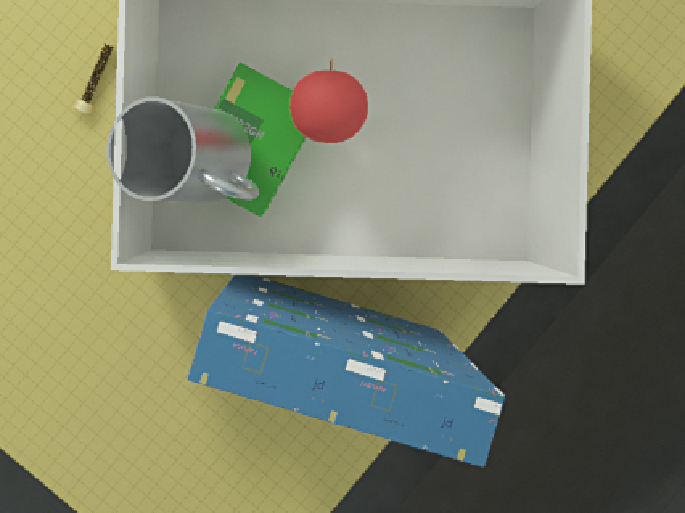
Give me the direct distance from the mug at x=171, y=151 to the bolt at x=94, y=81. Roughly is fine.
approx. 0.13 m
How much farther from the viewer is point x=184, y=139 than the box at x=346, y=367? Roughly is fine.
approx. 0.19 m
What's the camera's distance to point x=177, y=5? Roughly is fine.
approx. 0.89 m
Where along the depth axis is the mug at x=171, y=151, counting from the camera? Roughly is fine.
approx. 0.82 m
